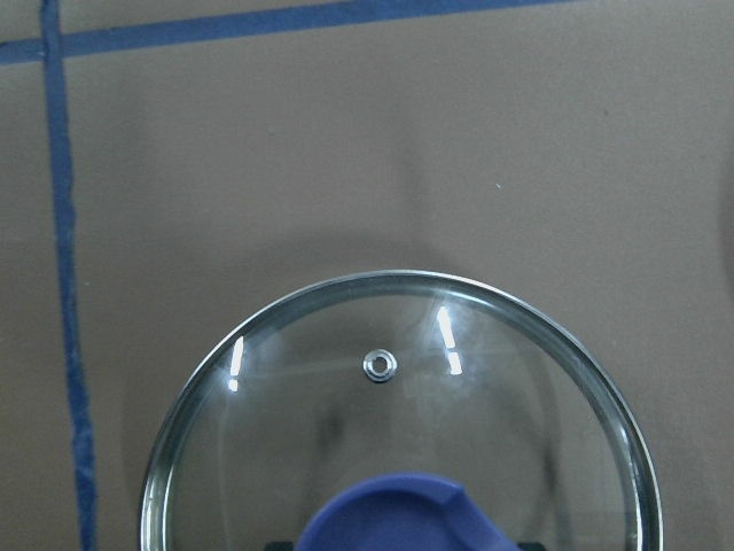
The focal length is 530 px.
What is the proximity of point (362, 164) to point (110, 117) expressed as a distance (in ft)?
0.356

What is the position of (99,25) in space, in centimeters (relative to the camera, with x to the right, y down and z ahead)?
(-11.3, -10.7, 22.5)

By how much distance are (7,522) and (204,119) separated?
193 millimetres

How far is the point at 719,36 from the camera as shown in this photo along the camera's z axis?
21.4cm

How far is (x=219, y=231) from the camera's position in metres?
0.224

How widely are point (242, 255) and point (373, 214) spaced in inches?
2.26

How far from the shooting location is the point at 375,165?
220mm

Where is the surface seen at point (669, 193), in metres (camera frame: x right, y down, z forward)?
(0.122, -0.035, 0.216)

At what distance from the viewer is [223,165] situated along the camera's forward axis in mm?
223

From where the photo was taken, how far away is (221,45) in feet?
0.730

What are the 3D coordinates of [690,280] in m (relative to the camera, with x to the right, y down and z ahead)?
(0.131, 0.001, 0.216)

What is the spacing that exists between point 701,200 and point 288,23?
0.184 metres

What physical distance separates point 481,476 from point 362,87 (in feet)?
0.544

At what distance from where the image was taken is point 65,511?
0.228 meters

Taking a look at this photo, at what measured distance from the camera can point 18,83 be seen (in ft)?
0.743

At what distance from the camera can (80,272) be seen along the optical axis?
227mm

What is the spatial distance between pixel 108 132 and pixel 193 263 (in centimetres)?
6.6

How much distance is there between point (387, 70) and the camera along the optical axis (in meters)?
0.220
